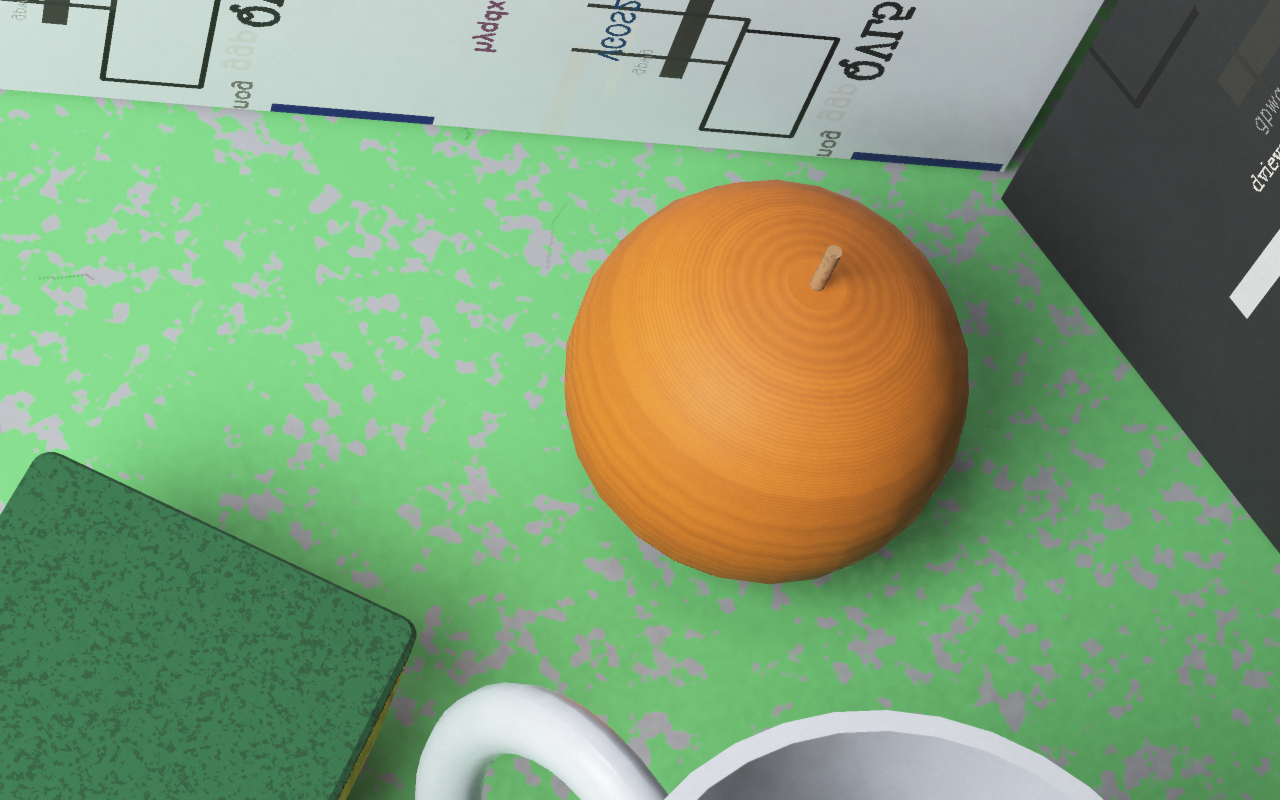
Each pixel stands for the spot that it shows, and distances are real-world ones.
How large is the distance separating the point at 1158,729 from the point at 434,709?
13.0 cm

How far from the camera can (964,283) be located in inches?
23.84

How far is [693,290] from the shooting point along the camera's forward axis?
1.701 ft

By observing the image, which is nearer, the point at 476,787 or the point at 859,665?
the point at 476,787

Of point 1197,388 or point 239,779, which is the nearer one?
point 239,779

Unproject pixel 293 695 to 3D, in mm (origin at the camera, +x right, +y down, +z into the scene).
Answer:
(-53, 45, 488)

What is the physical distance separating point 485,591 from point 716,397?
0.206 feet

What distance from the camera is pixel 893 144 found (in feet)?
2.00

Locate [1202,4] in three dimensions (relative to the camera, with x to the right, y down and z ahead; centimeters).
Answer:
(9.6, -6.7, 54.4)

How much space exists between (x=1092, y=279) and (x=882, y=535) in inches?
3.73

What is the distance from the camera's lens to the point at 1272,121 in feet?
1.78

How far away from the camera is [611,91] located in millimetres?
588

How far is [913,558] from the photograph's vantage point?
1.878ft

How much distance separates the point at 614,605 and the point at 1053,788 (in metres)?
0.14

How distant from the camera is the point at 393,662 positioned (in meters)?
0.49

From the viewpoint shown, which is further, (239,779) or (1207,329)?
(1207,329)

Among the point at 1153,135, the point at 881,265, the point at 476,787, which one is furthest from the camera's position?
the point at 1153,135

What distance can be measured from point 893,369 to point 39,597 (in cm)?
14.1

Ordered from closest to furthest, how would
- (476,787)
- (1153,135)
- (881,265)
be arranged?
(476,787) < (881,265) < (1153,135)

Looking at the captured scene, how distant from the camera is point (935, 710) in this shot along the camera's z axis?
1.831 ft

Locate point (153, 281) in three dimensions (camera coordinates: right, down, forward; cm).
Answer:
(-8.6, -2.1, 56.5)

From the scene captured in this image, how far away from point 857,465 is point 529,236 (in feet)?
0.32

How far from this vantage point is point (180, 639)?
488 millimetres
